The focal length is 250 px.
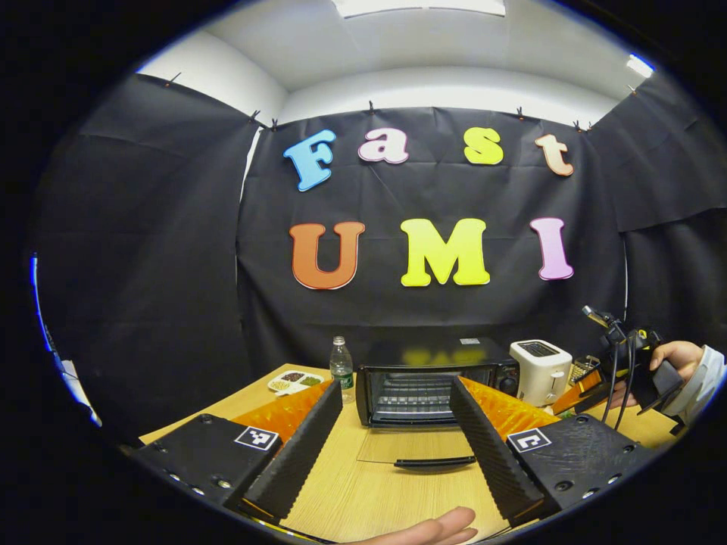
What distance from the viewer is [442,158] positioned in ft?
2.963

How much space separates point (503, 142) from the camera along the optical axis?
0.830 m

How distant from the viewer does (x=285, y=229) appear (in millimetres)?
988

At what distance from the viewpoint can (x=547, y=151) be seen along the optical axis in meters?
0.746

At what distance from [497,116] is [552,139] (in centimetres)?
30.9

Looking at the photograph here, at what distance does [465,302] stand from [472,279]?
3.96 inches

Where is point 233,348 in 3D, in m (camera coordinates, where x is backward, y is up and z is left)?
(-0.873, -0.352, 0.563)

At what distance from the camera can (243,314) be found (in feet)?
3.111

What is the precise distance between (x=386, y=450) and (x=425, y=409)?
14.1 centimetres

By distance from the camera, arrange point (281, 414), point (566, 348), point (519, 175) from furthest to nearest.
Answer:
point (519, 175), point (566, 348), point (281, 414)

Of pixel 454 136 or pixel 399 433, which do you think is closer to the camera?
pixel 399 433

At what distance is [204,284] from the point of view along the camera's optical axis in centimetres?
79.6

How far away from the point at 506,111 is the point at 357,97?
0.822 m

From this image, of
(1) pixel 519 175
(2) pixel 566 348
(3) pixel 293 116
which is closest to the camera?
(2) pixel 566 348

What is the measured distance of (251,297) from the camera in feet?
3.214

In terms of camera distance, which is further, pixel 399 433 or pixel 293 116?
pixel 293 116

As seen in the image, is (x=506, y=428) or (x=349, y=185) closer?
(x=506, y=428)

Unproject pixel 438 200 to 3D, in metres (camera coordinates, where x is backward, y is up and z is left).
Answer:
(-0.897, 0.333, -0.293)

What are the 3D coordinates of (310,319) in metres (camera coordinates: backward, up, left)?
(-0.934, -0.207, 0.217)

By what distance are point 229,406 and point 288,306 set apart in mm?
528

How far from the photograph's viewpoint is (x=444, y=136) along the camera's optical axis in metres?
0.900

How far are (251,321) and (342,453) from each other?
77.4 centimetres

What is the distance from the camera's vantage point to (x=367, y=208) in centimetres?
94.5
